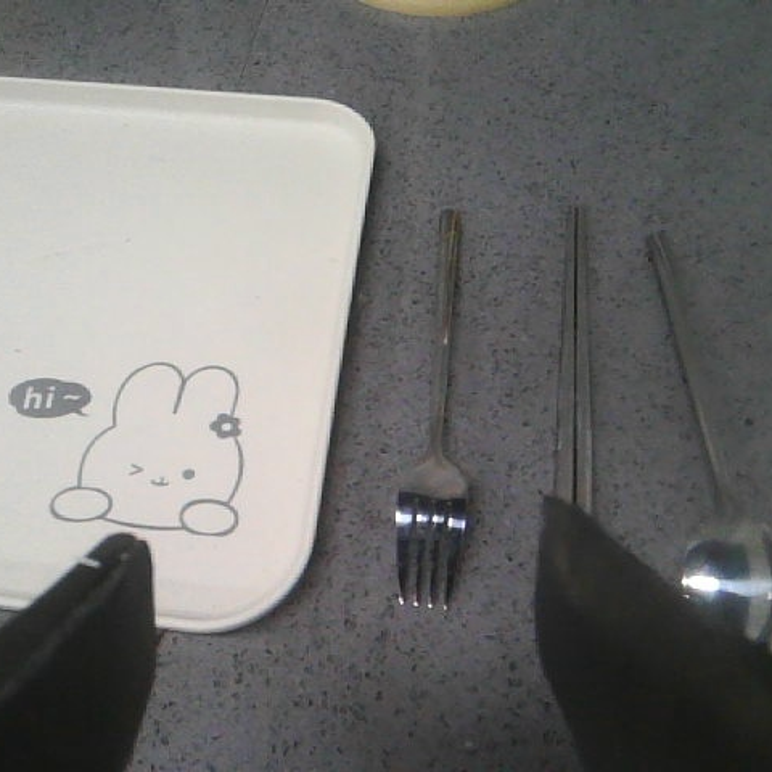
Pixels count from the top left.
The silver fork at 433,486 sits 6.7 inches from the gripper's fingertips.
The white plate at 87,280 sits 10.4 inches from the gripper's fingertips.
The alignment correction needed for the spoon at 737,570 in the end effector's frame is 5.1 inches right and 3.4 inches down.
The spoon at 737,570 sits 7.9 inches from the gripper's fingertips.
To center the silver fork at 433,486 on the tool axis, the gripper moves 1.2 inches right and 2.7 inches down.
